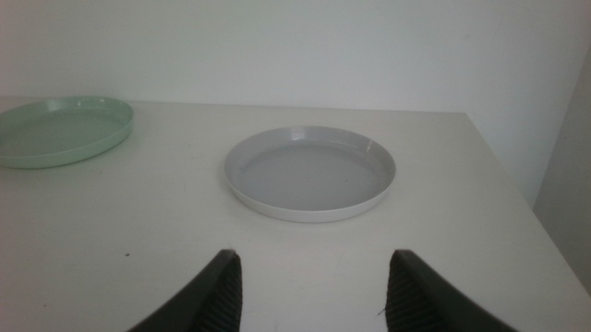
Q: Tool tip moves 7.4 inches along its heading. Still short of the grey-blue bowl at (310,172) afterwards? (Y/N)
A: Y.
